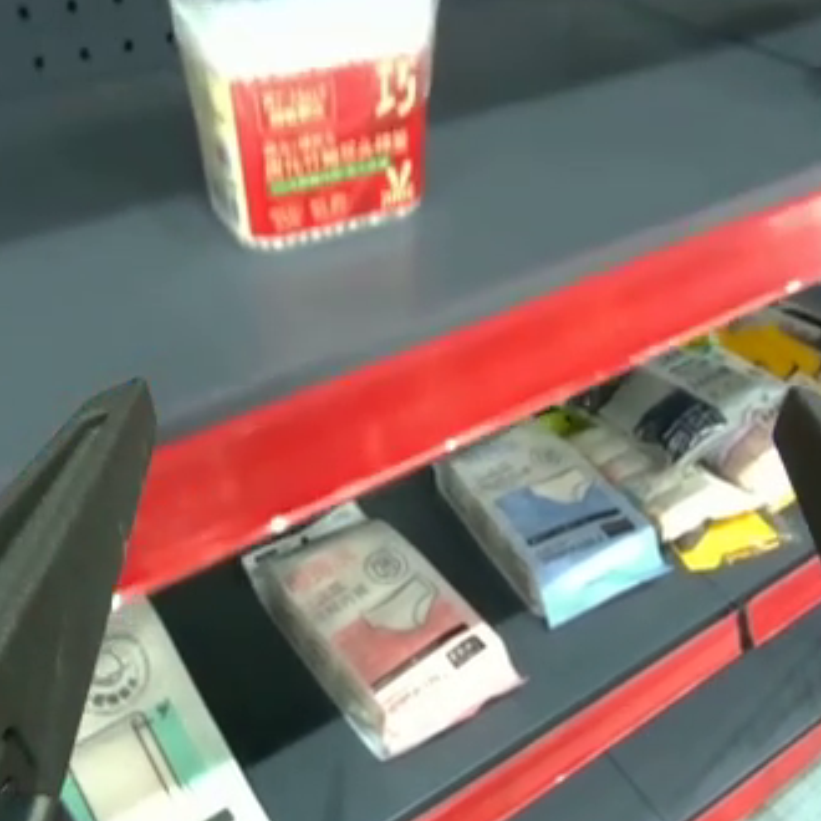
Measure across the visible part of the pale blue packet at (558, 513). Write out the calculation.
Physical size ≈ 12.7 cm
Edge pixels: (495, 564), (602, 479)
Size in the image = √((602 − 495)² + (564 − 479)²) = 137 px
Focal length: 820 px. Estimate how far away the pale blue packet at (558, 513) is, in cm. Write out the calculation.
Distance = focal length × physical size / size in the image = 820 × 12.7 / 137 = 76.0 cm
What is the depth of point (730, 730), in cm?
102.2
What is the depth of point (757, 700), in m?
1.046
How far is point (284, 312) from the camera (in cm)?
30.0
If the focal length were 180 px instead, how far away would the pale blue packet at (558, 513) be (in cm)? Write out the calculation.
Distance = focal length × physical size / size in the image = 180 × 12.7 / 137 = 16.7 cm
